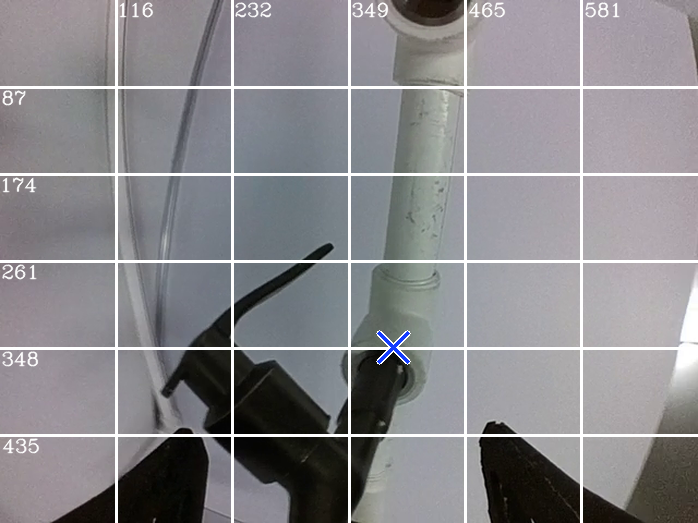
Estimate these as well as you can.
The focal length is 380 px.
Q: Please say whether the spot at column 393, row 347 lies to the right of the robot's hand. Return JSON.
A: {"value": true}
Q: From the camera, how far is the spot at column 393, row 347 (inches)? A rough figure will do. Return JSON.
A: {"value_in": 6}
